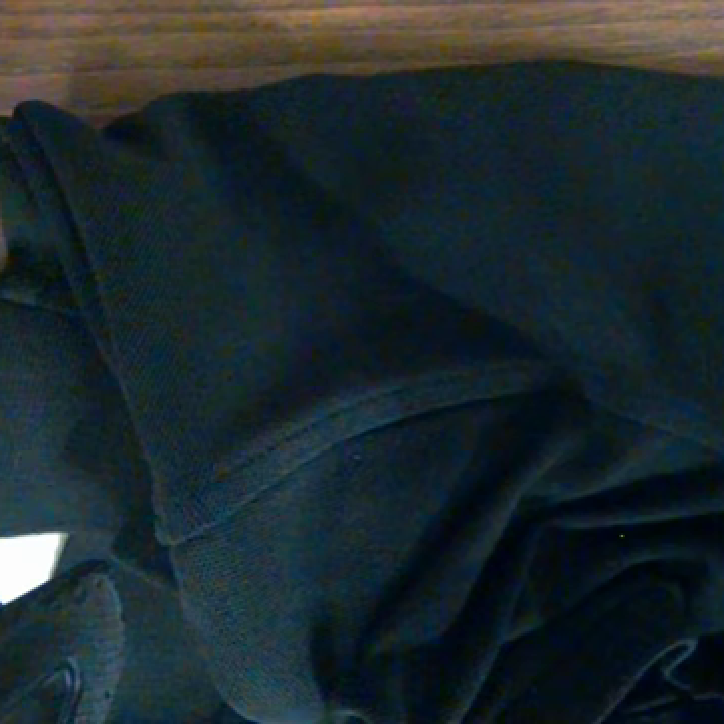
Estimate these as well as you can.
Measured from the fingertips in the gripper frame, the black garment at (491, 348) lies 11 mm right, 12 mm up and 59 mm forward.
